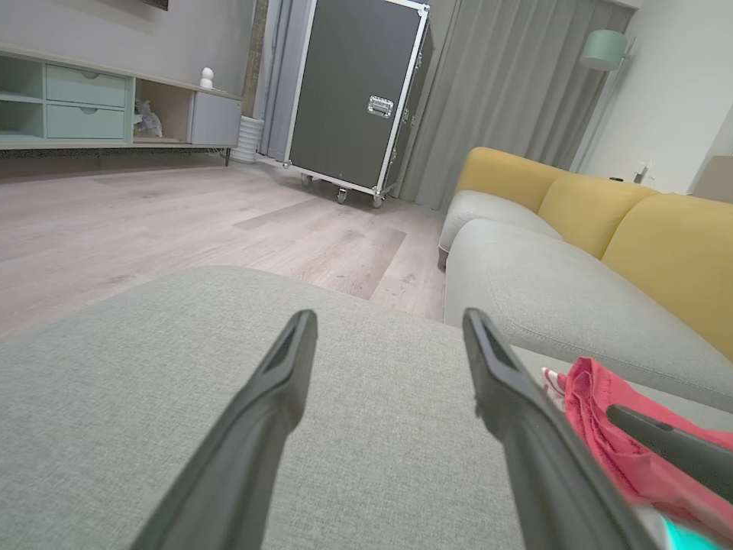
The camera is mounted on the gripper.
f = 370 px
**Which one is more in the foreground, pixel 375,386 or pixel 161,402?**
pixel 161,402

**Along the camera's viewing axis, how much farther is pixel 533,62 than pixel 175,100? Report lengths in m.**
0.85

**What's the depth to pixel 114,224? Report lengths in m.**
1.39

